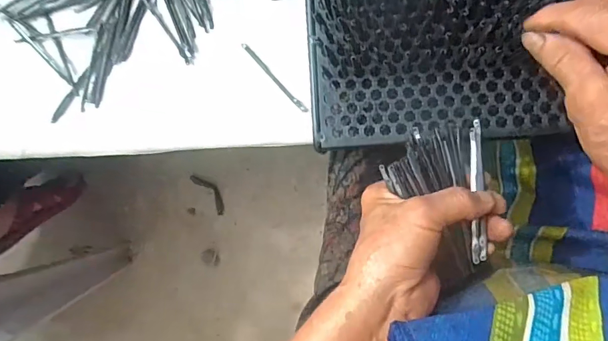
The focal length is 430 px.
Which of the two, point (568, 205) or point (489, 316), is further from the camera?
point (568, 205)

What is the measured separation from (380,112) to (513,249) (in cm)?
17.8

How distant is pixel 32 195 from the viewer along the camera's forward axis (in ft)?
3.181

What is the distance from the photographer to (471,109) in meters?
0.307

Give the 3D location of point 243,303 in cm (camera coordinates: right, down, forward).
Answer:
(-13.7, 30.7, 100.7)

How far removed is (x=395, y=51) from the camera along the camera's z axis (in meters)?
0.317

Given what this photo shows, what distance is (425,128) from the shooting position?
31.3 cm

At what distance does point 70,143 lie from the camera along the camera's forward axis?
455 mm

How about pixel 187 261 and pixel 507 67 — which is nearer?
pixel 507 67

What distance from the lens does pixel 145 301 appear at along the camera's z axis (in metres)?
1.044

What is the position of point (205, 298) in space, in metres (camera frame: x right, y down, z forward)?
(-0.227, 0.299, 1.026)

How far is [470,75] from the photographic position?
1.008 ft

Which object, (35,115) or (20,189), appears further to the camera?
(20,189)

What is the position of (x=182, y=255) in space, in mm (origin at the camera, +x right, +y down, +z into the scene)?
(-279, 196, 1020)

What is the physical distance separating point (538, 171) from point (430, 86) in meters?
0.177

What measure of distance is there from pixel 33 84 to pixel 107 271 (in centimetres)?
61.2

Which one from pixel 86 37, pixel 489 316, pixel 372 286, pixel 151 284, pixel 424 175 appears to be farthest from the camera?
pixel 151 284

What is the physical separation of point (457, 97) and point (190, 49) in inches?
10.13

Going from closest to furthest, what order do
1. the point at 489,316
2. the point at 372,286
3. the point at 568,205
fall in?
the point at 489,316 < the point at 372,286 < the point at 568,205

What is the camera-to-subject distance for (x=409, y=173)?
11.10 inches

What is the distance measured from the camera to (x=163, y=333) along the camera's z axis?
3.478 feet

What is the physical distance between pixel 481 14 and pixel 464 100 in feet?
0.203

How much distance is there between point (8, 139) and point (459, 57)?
0.445 metres
